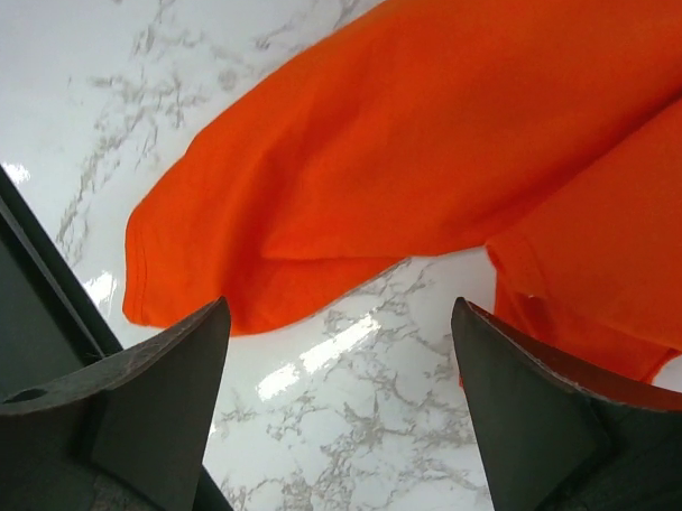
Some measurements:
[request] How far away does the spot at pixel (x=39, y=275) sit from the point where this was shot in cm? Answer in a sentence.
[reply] In camera coordinates, the spot at pixel (x=39, y=275) has a depth of 31.0 centimeters.
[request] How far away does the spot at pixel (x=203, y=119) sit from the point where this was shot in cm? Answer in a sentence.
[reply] In camera coordinates, the spot at pixel (x=203, y=119) has a depth of 27.4 centimeters.
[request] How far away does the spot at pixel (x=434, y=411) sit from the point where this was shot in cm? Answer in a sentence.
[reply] In camera coordinates, the spot at pixel (x=434, y=411) has a depth of 26.8 centimeters.
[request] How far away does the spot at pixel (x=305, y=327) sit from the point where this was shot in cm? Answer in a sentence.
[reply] In camera coordinates, the spot at pixel (x=305, y=327) has a depth of 27.7 centimeters.
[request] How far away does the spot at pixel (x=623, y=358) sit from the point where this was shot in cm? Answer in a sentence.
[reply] In camera coordinates, the spot at pixel (x=623, y=358) has a depth of 22.3 centimeters.
